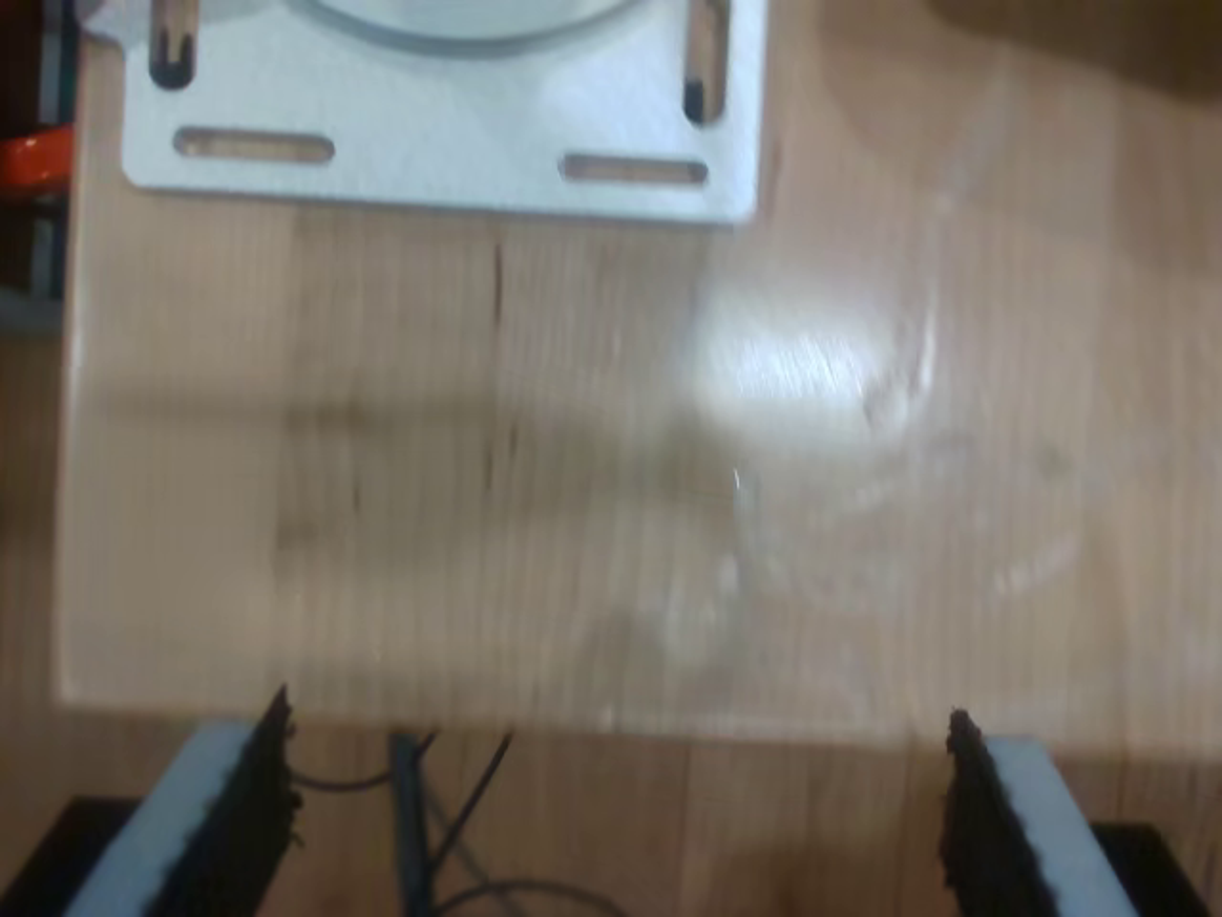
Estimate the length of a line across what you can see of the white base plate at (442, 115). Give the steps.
True size ≈ 12.7 cm
Edge pixels: (123, 112), (760, 112)
Apparent size = 760 - 123 = 637 px
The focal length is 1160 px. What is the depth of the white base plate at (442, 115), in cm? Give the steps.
Distance = focal length × true size / apparent size = 1160 × 12.7 / 637 = 23.1 cm
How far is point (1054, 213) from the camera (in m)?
0.256
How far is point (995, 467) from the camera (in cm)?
25.8
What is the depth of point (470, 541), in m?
0.246
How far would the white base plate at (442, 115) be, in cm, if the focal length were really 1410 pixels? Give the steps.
Distance = focal length × true size / apparent size = 1410 × 12.7 / 637 = 28.1 cm
